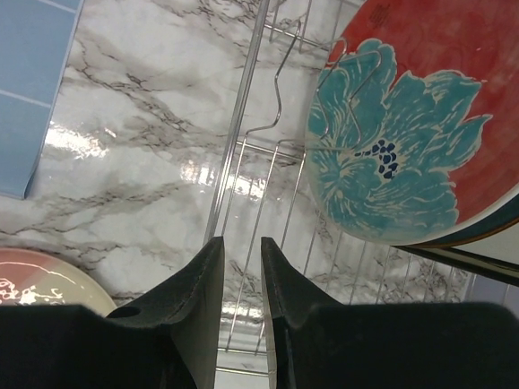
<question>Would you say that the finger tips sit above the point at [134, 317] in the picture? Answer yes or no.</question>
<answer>Yes</answer>
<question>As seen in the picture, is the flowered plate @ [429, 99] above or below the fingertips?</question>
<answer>Above</answer>
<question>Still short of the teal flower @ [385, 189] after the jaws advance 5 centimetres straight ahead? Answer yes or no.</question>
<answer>Yes</answer>
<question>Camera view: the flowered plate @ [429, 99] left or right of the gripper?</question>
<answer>right</answer>
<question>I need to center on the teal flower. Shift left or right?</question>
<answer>right</answer>
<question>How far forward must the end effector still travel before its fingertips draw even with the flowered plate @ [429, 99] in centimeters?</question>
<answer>13.0</answer>
